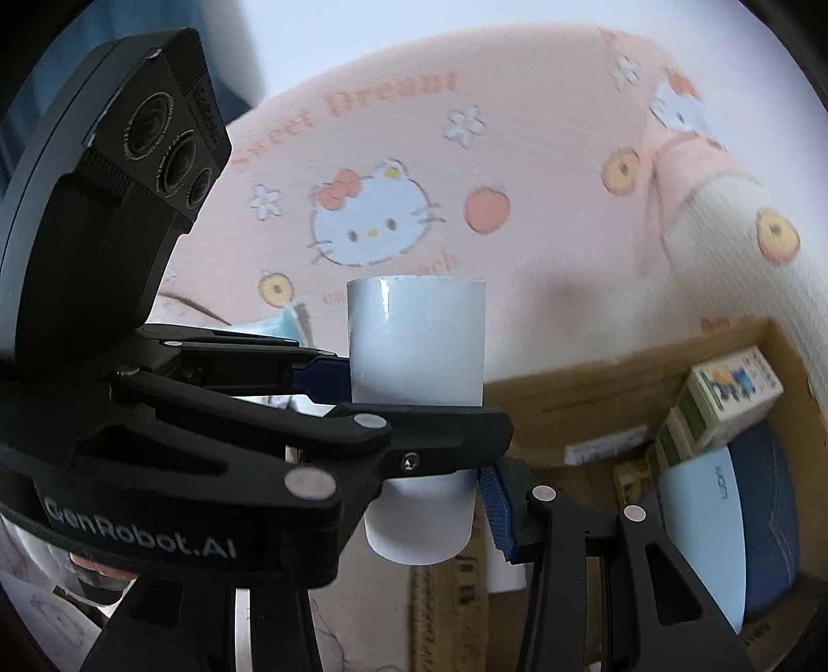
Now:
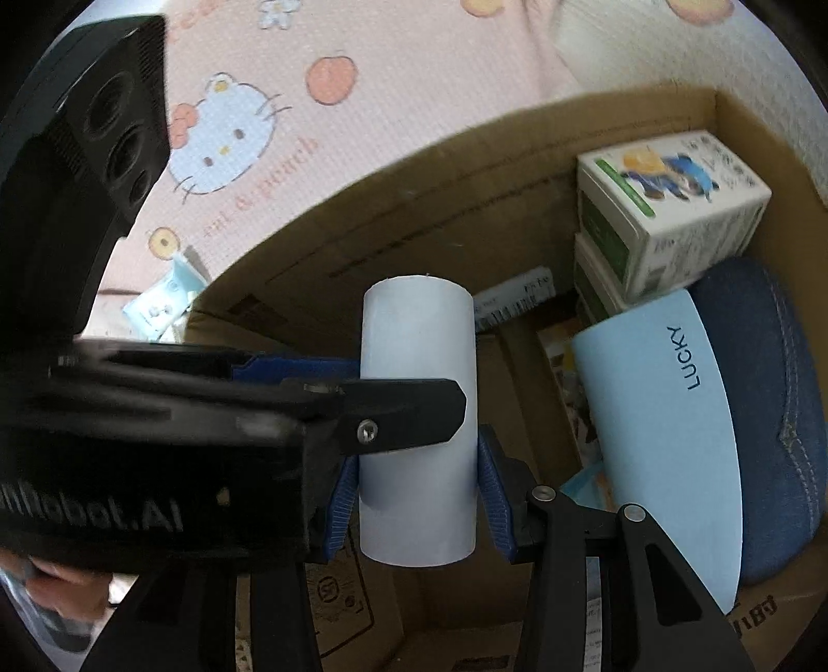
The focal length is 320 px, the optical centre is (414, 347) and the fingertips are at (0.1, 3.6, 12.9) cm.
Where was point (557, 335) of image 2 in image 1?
[629, 469]
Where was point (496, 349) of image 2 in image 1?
[583, 475]
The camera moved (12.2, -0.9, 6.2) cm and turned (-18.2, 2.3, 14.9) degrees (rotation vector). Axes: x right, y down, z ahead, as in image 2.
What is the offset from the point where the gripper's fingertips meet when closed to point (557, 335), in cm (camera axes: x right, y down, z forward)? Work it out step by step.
Same point in image 1: (629, 469)
Lens distortion: too large to triangulate
Depth by eye ≈ 23.3 cm
Right of the camera ≈ 11.2 cm
Down from the camera ≈ -0.9 cm
From the fingertips = (right, down, depth) - fingertips = (11.2, -0.9, 23.3) - (0.1, 3.6, 12.9) = (11.1, -4.5, 10.4) cm
If I closed now, would that point be between the fingertips? no
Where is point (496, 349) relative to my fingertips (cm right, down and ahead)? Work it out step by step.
Same point in image 1: (583, 475)
Lens distortion: too large to triangulate
Depth by eye ≈ 25.3 cm
Right of the camera ≈ 6.7 cm
Down from the camera ≈ 0.2 cm
From the fingertips = (right, down, depth) - fingertips = (6.7, 0.2, 25.3) - (0.1, 3.6, 12.9) = (6.6, -3.4, 12.4) cm
If I closed now, would that point be between the fingertips? no
